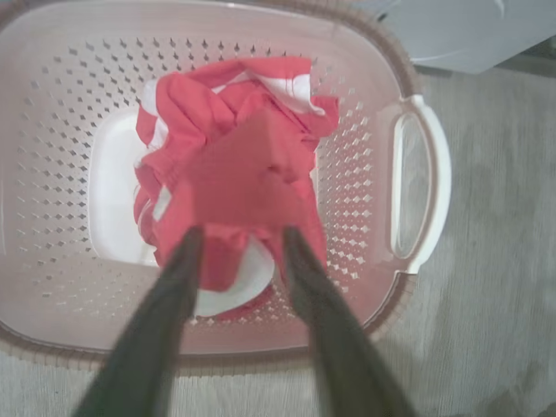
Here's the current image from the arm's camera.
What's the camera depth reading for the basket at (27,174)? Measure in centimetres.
23.0 cm
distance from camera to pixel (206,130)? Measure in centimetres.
22.8 cm
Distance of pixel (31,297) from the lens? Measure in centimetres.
18.5 cm
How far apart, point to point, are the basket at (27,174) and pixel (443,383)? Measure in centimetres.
52.0 cm
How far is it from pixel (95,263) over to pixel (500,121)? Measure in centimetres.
51.3 cm
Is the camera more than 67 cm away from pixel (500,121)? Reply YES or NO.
NO
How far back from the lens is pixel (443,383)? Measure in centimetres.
36.2 cm
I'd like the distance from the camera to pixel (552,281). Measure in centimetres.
39.5 cm
